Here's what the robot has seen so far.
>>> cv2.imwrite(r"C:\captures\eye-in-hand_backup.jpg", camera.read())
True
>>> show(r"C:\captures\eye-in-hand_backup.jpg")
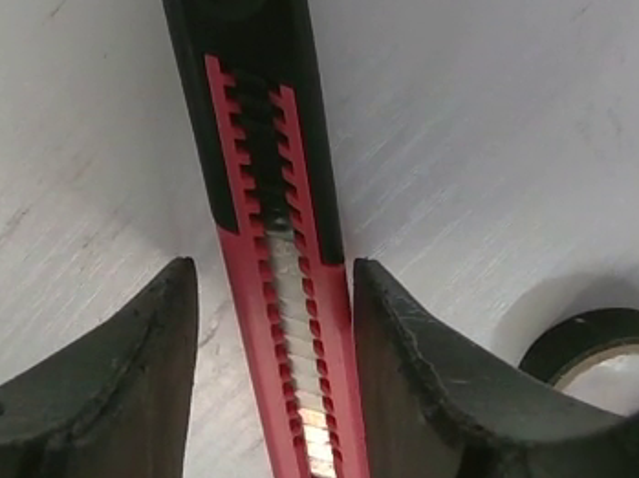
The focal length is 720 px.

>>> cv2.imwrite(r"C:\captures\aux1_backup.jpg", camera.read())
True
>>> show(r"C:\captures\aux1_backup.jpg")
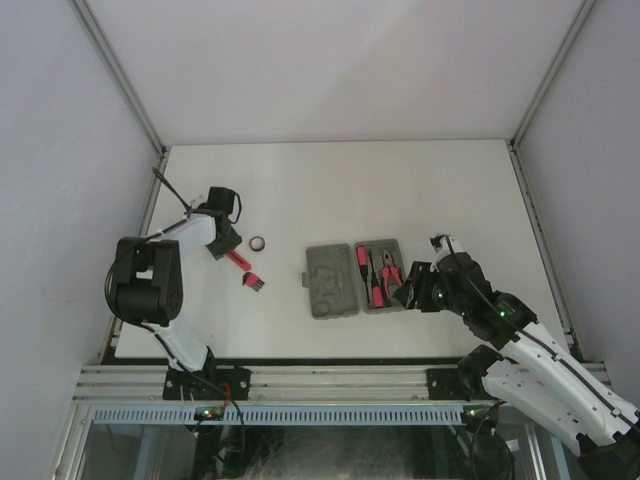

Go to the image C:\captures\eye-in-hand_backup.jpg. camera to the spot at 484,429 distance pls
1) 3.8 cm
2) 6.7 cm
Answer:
2
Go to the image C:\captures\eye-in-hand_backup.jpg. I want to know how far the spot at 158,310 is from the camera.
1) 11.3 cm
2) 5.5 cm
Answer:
1
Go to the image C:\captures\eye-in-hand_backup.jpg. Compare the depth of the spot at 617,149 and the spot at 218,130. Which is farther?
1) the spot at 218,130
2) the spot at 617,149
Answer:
2
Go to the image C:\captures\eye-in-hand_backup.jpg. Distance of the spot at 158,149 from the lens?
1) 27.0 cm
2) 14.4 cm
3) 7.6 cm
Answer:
2
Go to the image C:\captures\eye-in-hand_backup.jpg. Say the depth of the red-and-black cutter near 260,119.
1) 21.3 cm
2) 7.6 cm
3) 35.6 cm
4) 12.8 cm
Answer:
4
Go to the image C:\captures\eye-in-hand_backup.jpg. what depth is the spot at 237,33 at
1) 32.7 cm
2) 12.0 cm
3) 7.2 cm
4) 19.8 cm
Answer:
2
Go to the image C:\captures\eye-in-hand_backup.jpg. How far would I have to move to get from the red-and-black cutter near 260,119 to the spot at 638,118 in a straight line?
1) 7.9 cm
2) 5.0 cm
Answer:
1
